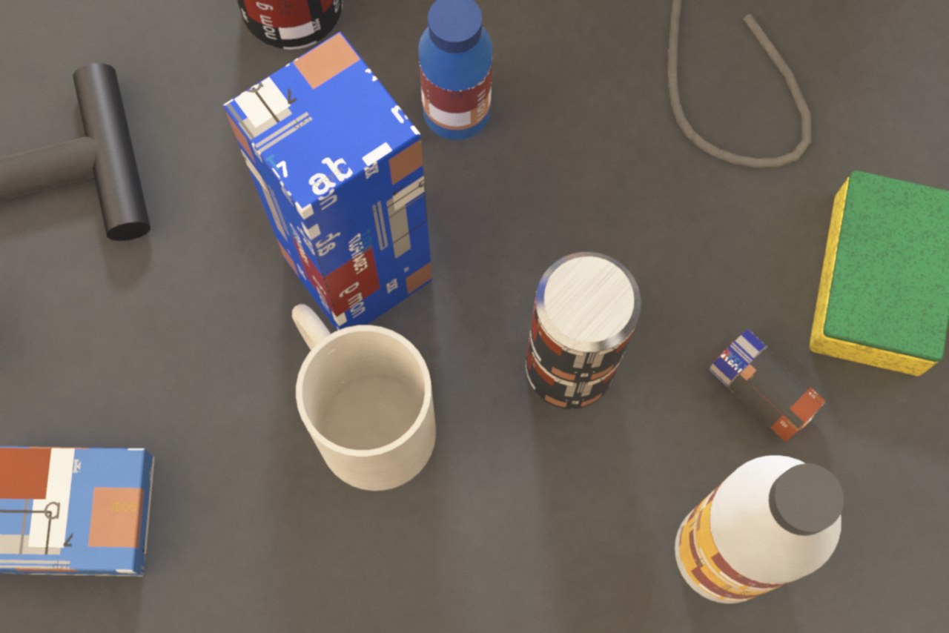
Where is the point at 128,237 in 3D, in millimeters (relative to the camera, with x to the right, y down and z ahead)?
(-212, -48, 797)

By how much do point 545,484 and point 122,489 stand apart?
240 mm

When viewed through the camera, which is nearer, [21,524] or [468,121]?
[21,524]

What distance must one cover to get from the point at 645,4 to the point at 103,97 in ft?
1.153

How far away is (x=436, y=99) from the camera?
0.776 metres

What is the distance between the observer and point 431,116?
80.5 cm

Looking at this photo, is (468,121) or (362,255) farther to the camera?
(468,121)

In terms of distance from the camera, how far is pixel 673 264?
0.798m

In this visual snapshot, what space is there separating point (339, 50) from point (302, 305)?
0.515 ft

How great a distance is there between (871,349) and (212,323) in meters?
0.390

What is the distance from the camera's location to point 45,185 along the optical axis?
0.796 meters

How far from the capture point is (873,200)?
77.0 centimetres

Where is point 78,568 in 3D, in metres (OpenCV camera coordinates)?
(-0.219, 0.139, 0.717)

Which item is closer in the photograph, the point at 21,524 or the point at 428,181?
the point at 21,524

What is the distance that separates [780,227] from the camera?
806 mm

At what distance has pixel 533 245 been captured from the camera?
2.630 feet

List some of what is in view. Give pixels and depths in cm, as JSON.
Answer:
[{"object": "sponge", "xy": [885, 276], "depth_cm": 75.6}, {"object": "bottle", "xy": [455, 70], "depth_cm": 74.0}]

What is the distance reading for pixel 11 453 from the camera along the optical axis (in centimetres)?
73.5
